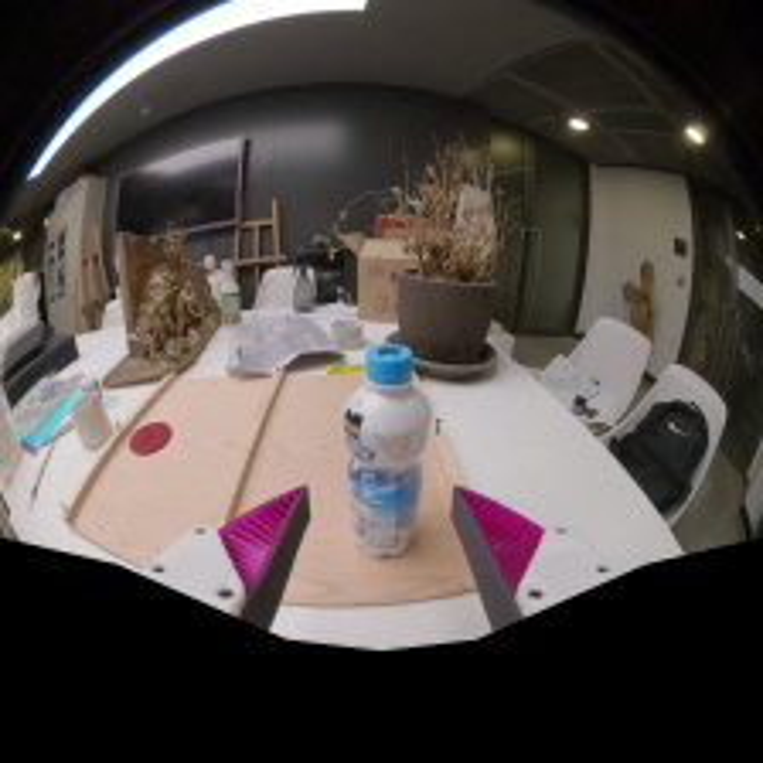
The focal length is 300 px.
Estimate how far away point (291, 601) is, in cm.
20.2
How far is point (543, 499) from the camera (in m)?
0.32
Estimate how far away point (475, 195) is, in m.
1.94
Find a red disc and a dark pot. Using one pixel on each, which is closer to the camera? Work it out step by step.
Red disc: pixel (148, 437), depth: about 37.7 cm
Dark pot: pixel (444, 321), depth: about 58.0 cm
Depths: 37.7 < 58.0
Closer: red disc
